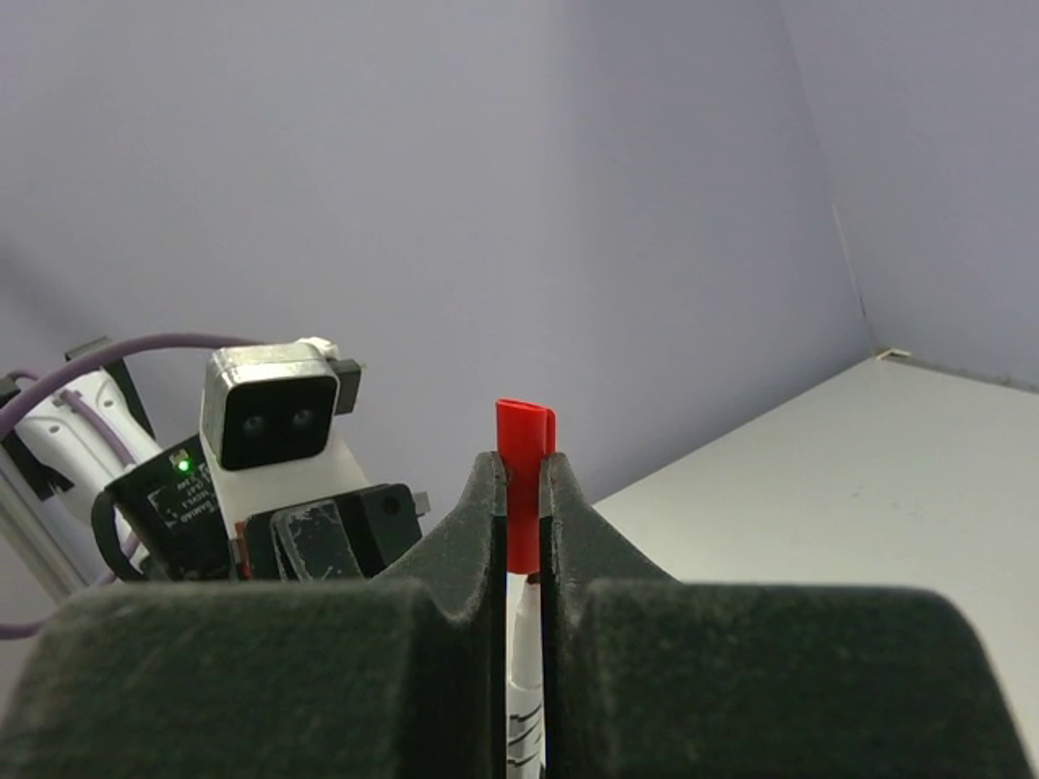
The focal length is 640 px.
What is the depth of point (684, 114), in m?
0.75
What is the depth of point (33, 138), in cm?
60.8
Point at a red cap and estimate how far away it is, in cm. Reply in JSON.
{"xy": [525, 426], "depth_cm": 13.8}
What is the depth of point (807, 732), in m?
0.03
